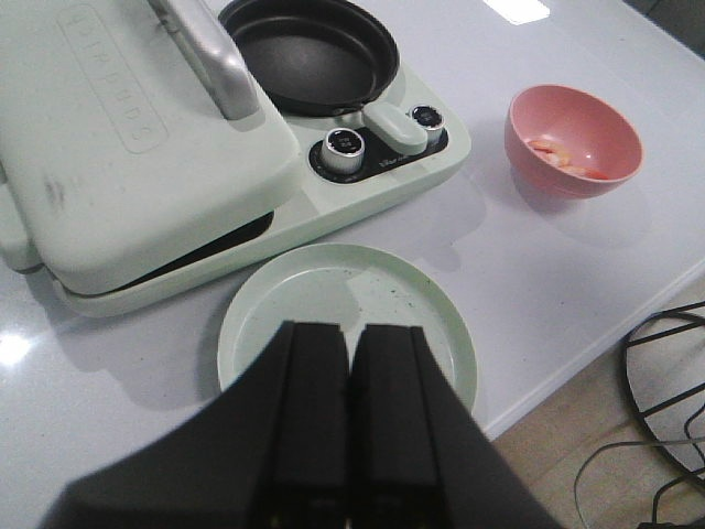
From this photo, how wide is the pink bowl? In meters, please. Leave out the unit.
0.132
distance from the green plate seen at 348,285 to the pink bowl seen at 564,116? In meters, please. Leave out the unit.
0.315
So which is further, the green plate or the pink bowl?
pink bowl
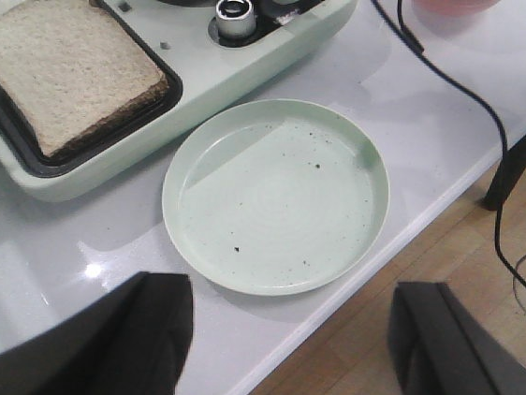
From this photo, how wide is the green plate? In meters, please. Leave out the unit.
0.183
